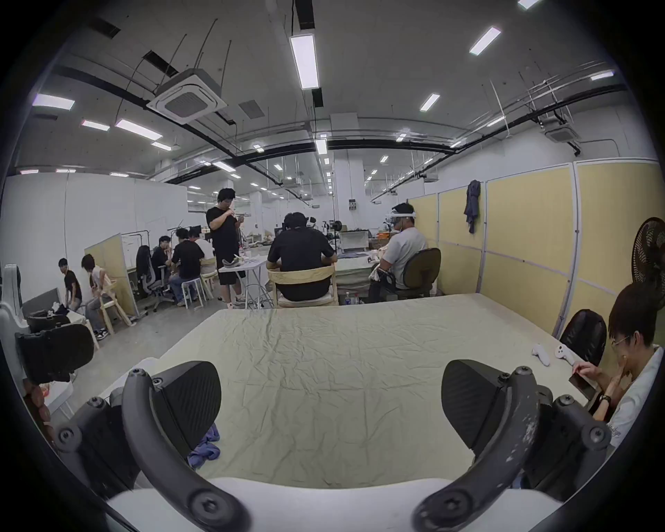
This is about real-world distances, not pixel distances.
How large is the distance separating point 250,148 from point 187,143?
2671mm

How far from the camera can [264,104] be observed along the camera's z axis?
4639mm

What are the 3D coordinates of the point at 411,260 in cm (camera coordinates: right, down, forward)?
(66.5, -5.0, 158.0)

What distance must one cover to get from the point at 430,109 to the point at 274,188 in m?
7.096

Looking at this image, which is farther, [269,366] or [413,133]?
[413,133]

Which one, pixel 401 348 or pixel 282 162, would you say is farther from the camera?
pixel 282 162

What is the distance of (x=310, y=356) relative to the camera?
789mm

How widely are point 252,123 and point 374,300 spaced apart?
24.504 feet

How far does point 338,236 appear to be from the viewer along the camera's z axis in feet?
21.313

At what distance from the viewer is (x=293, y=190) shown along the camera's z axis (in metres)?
7.777

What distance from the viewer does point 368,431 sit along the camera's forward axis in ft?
1.359

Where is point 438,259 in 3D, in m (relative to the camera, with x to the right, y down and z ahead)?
(0.976, -0.060, 1.644)

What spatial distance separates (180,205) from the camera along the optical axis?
5.079 metres

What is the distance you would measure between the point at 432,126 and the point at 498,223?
7.607 meters

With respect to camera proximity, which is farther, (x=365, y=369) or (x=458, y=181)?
(x=458, y=181)

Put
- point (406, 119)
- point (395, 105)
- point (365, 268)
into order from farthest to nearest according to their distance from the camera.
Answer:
1. point (406, 119)
2. point (395, 105)
3. point (365, 268)

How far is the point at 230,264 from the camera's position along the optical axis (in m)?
1.778

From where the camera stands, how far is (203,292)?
2.842m

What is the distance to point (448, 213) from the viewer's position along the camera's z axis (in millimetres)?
2136

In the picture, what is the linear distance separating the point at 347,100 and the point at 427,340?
7227mm

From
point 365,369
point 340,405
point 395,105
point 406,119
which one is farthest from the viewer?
point 406,119

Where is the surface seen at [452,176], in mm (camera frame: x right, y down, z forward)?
(5344, -4017, 7127)

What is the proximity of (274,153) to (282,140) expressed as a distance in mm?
668
